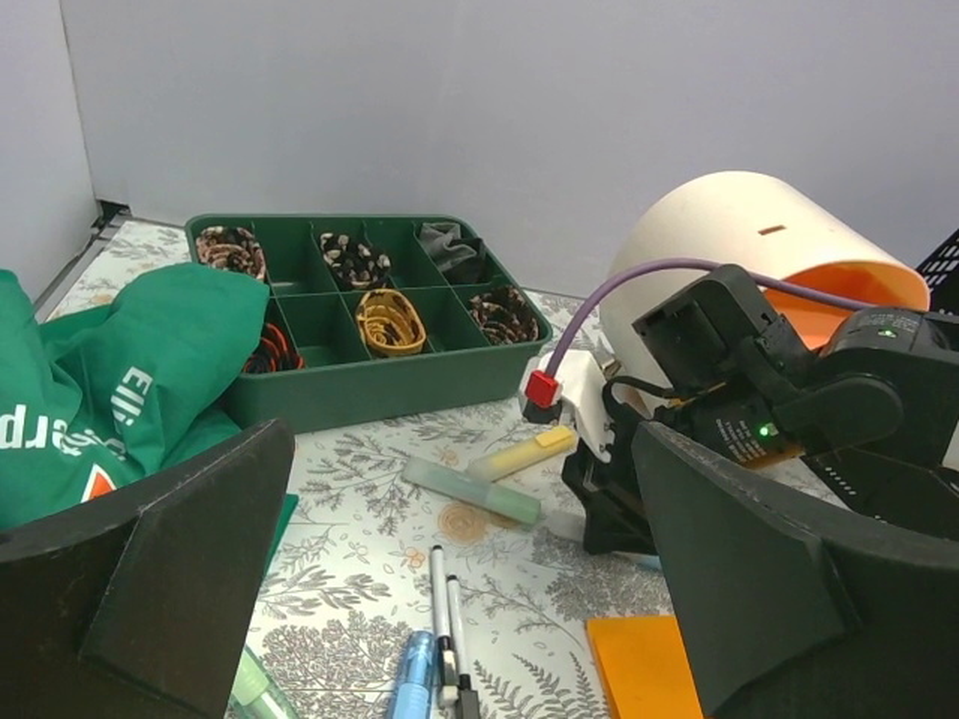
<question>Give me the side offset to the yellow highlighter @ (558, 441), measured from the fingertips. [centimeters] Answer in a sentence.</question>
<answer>Measured sideways from the fingers, the position of the yellow highlighter @ (558, 441) is 8.5 cm right.</answer>
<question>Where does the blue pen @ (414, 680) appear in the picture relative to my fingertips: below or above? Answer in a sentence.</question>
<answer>In the picture, the blue pen @ (414, 680) is below the fingertips.</answer>
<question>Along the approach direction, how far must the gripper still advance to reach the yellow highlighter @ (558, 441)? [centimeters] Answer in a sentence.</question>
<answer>Depth-wise, along the approach, the yellow highlighter @ (558, 441) lies in front of the fingers by 21.9 cm.</answer>
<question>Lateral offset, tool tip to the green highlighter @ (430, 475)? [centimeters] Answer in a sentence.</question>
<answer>The horizontal offset in the image from the tool tip to the green highlighter @ (430, 475) is 3.1 cm left.</answer>
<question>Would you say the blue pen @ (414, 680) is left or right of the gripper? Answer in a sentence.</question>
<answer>With the gripper as reference, the blue pen @ (414, 680) sits to the left.</answer>
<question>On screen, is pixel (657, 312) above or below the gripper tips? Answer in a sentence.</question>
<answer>In the photo, pixel (657, 312) is above the gripper tips.</answer>
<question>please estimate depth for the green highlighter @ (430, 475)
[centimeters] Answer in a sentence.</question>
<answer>The depth of the green highlighter @ (430, 475) is 49.3 cm.</answer>
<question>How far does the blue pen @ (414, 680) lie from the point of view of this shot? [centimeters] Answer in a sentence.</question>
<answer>The distance between the lens and the blue pen @ (414, 680) is 36.5 cm.</answer>
